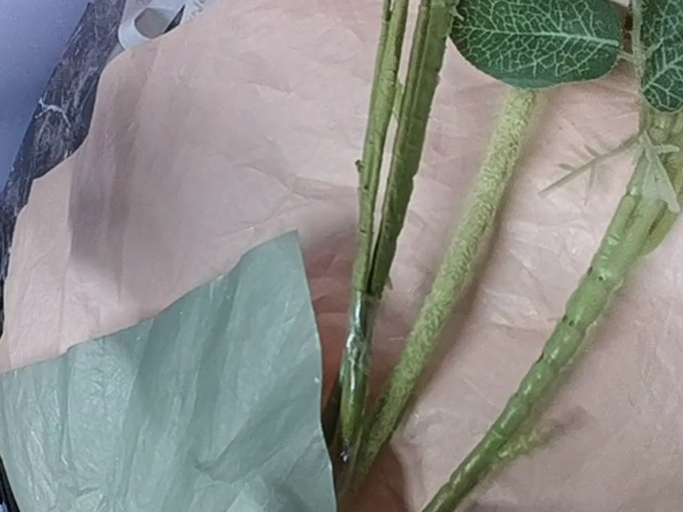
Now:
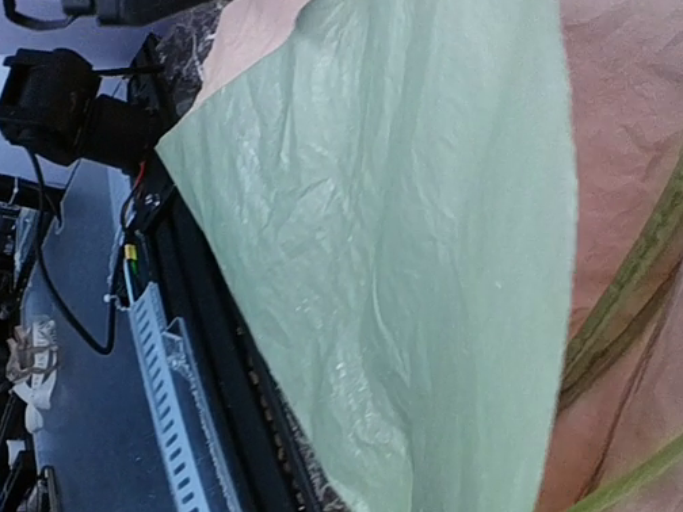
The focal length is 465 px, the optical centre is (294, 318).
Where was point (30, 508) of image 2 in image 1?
out of view
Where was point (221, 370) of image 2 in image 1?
out of view
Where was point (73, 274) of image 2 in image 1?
out of view
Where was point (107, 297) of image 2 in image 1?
out of view
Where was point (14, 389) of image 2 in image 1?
out of view
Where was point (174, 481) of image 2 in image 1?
out of view
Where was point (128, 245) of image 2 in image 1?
out of view
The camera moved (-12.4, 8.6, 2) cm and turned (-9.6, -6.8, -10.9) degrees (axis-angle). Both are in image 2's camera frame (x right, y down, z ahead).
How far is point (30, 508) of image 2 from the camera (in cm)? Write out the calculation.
In image 1: out of view, so can't triangulate
Depth ≈ 55.2 cm
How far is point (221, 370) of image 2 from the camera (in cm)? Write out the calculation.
In image 1: out of view, so can't triangulate
Depth ≈ 28.6 cm
